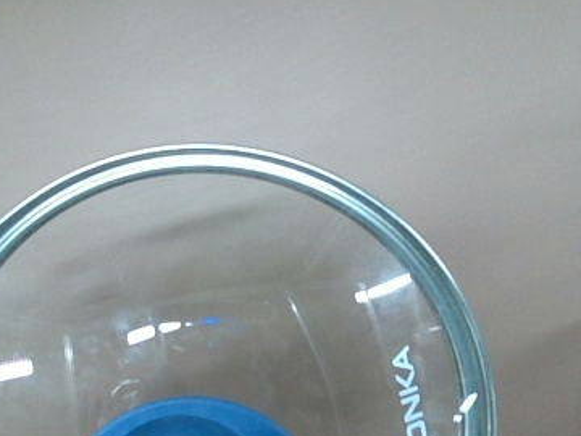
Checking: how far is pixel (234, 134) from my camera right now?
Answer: Depth: 35.1 cm.
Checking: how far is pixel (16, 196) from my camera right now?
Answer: Depth: 34.0 cm.
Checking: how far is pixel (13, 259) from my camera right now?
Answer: Depth: 28.9 cm.
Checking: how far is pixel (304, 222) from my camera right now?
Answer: Depth: 32.9 cm.
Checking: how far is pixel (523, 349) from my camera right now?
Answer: Depth: 36.6 cm.
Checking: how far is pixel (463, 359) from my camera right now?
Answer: Depth: 19.4 cm.
